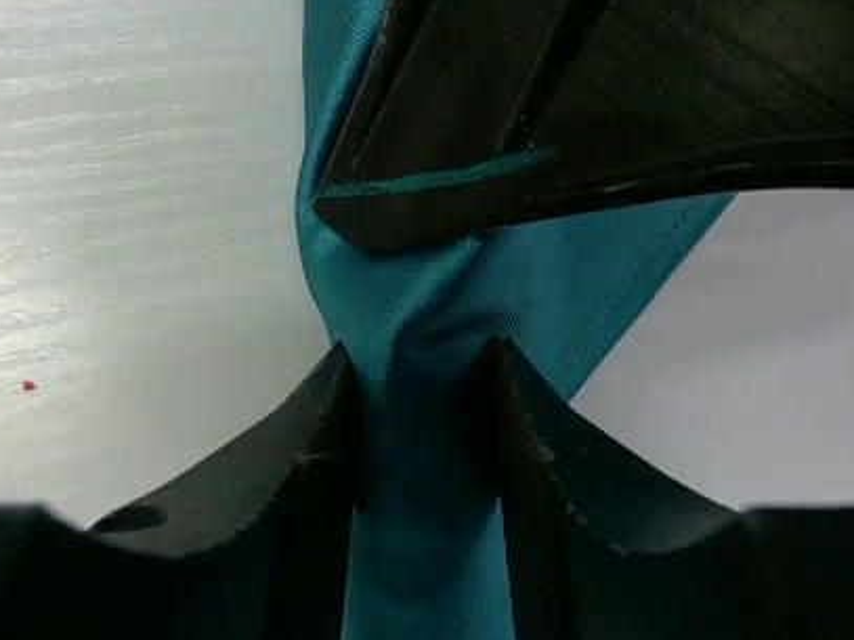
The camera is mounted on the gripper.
How far must the fingertips go to be at the cloth at (559, 286)?
Answer:
That's about 1.4 inches.
